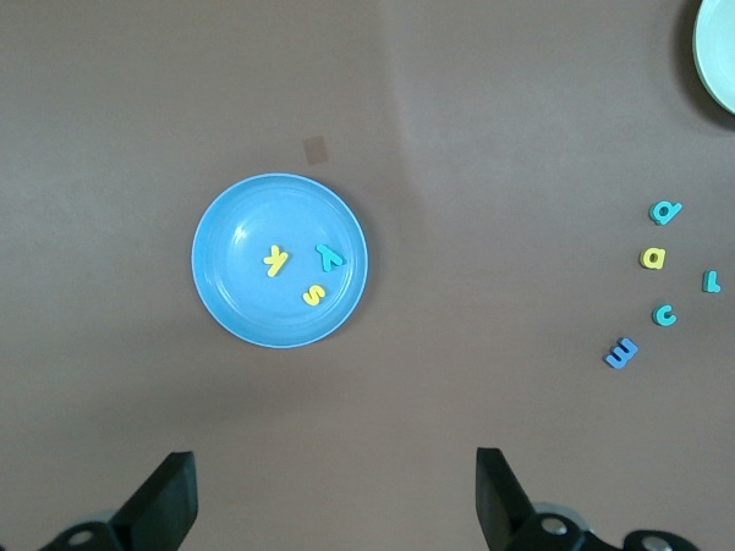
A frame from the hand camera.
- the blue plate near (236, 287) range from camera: 55 cm
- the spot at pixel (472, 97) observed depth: 54 cm
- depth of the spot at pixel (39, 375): 57 cm
